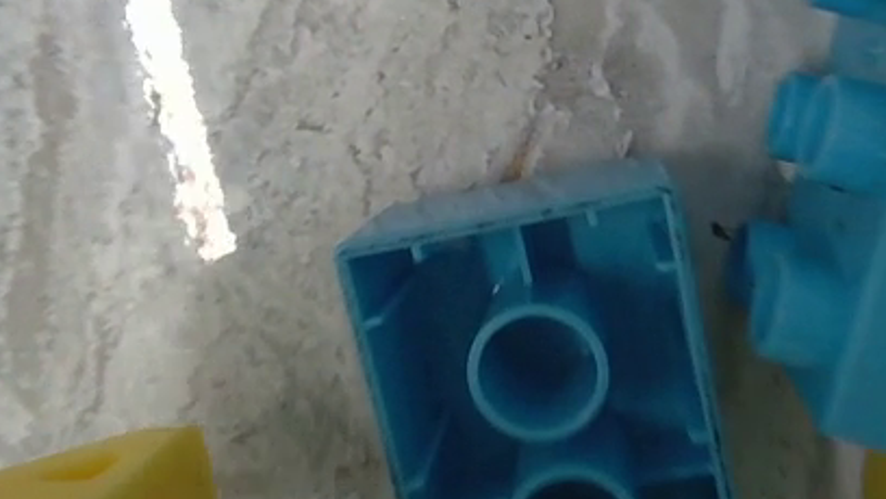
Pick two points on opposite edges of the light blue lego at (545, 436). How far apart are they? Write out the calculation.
Physical span ≈ 3.1 cm
Edges: (391, 466), (713, 404)
Apparent span = √((713 - 391)² + (466 - 404)²) = 328 px
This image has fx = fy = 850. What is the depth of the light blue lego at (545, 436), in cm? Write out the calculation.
Distance from the camera = focal length × physical span / apparent span = 850 × 3.1 / 328 = 8.0 cm
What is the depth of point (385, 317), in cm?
8.0
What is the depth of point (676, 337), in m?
0.088
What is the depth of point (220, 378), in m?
0.104
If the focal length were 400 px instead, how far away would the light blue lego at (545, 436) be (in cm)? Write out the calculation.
Distance from the camera = focal length × physical span / apparent span = 400 × 3.1 / 328 = 3.8 cm
